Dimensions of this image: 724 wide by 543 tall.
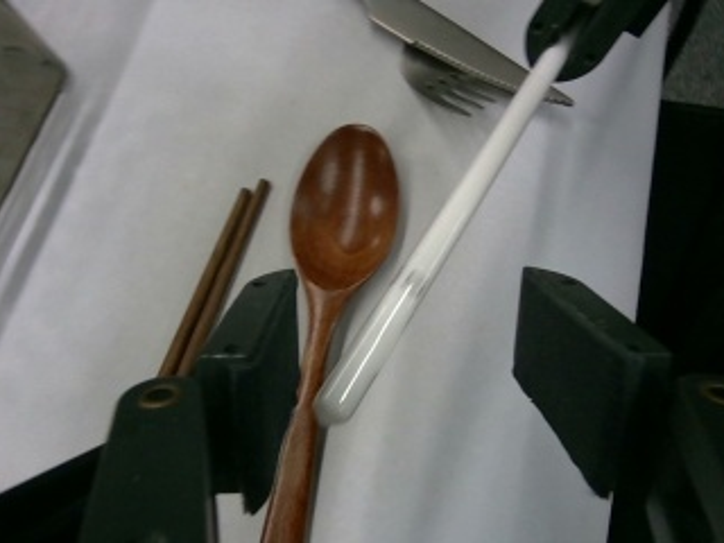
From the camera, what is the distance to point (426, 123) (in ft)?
0.690

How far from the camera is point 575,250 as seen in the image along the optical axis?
0.191m

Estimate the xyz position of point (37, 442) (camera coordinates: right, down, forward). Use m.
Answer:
(-0.120, 0.063, 0.182)

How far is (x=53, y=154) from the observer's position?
0.707ft

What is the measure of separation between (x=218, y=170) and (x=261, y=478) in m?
0.161

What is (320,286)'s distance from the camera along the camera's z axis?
18.0 cm

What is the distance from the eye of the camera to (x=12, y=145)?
0.205 m

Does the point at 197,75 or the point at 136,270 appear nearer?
the point at 136,270

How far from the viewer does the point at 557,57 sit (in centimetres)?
13.6

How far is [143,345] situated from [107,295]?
2.6 centimetres

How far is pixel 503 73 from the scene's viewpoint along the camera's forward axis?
0.672ft

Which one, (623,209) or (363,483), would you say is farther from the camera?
(623,209)

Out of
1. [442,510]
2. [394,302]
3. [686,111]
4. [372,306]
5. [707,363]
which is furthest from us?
[686,111]

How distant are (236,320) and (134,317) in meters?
0.131

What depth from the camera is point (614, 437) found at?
7.1cm

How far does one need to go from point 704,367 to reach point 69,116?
30.9cm

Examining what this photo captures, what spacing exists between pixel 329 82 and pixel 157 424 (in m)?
0.189

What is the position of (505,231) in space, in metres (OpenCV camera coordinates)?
(0.057, -0.016, 0.195)

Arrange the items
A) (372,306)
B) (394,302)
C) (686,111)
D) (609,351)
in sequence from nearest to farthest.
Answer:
(609,351) → (394,302) → (372,306) → (686,111)

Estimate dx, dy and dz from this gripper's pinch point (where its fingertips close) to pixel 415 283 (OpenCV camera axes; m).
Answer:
(0.002, -0.005, 0.003)

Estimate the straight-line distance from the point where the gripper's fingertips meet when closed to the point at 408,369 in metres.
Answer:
0.074

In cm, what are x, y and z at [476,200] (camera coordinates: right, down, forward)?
(2.9, -1.8, 12.5)

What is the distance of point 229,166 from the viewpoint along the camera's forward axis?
0.688 feet

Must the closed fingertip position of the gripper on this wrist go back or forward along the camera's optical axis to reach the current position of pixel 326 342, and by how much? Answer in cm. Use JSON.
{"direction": "forward", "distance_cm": 6.4}

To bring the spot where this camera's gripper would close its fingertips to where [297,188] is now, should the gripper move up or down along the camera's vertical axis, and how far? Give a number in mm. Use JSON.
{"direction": "up", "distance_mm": 40}

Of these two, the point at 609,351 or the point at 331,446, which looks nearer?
the point at 609,351

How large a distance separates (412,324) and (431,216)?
45mm
